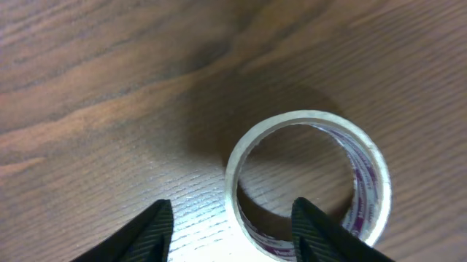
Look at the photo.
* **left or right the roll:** right
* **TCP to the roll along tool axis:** 0.029 m
